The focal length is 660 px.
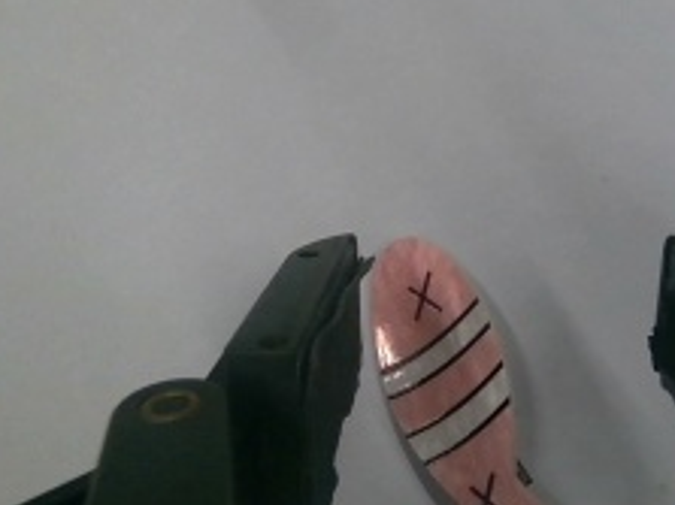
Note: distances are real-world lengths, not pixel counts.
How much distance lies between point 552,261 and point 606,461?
0.123ft

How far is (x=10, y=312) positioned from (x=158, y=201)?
0.033 metres

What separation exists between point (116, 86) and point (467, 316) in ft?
0.278

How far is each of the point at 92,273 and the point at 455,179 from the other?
0.230 feet

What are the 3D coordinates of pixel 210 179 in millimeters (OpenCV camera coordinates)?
(-24, -14, 133)

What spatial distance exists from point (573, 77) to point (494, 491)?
0.273 feet

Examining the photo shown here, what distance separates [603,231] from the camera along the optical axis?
0.121m

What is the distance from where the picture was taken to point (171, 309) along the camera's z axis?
0.419 feet

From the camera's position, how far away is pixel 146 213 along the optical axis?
133 millimetres

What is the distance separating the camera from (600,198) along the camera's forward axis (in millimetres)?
123

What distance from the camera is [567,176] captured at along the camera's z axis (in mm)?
125

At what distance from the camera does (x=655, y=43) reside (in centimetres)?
12.9

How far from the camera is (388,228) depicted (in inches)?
4.97

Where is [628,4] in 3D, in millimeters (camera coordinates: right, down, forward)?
(62, -54, 132)

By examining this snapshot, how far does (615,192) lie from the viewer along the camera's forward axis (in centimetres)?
12.3

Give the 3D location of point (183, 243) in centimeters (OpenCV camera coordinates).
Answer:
(-2.8, -0.2, 13.1)

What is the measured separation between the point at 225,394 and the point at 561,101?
0.313 ft

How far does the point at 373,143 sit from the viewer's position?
0.131 meters
